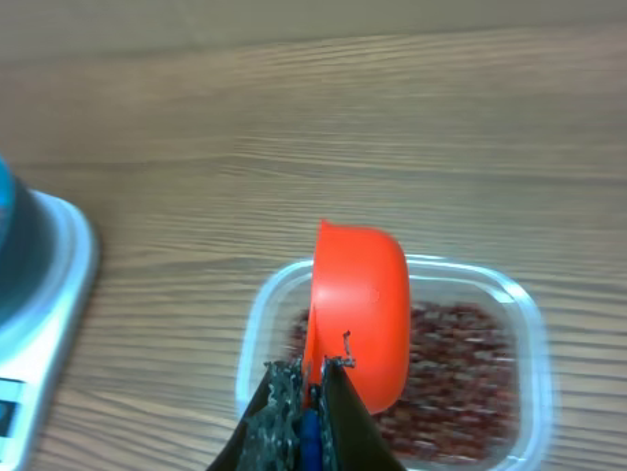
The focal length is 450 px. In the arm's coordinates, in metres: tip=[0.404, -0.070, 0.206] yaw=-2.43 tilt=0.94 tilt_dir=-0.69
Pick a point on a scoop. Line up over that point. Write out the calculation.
Scoop: at (359, 293)
Spot straight below the gripper: (394, 437)
Offset right in the image ≈ 0.007 m (measured parallel to the ground, though from here the point appears left of the landing spot)
Offset up in the image ≈ 0.028 m
Image right, in the arm's axes = (cos(yaw), sin(yaw)) = (cos(-2.43), sin(-2.43)) = (-0.757, -0.653)
Image up, in the arm's axes = (-sin(yaw), cos(yaw)) = (0.653, -0.757)
Move = offset right × image right + offset up × image up = 0.007 × (-0.757, -0.653) + 0.028 × (0.653, -0.757) = (0.013, -0.026) m
Goal = tip + move = (0.404, -0.070) + (0.013, -0.026) = (0.417, -0.096) m
Distance to move = √(0.013² + (-0.026)²) = 0.029 m
Already lined up (within 0.02 m)? 0.029 ≥ 0.02, so no
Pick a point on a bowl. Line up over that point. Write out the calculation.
Bowl: at (448, 281)
Spot straight below the gripper: (394, 437)
Offset right in the image ≈ 0.041 m
Offset up in the image ≈ 0.077 m
Image right, in the arm's axes = (cos(yaw), sin(yaw)) = (cos(-2.43), sin(-2.43)) = (-0.757, -0.653)
Image up, in the arm's axes = (-sin(yaw), cos(yaw)) = (0.653, -0.757)
Move = offset right × image right + offset up × image up = 0.041 × (-0.757, -0.653) + 0.077 × (0.653, -0.757) = (0.019, -0.085) m
Goal = tip + move = (0.404, -0.070) + (0.019, -0.085) = (0.423, -0.155) m
Distance to move = √(0.019² + (-0.085)²) = 0.087 m
Already lined up (within 0.02 m)? 0.087 ≥ 0.02, so no
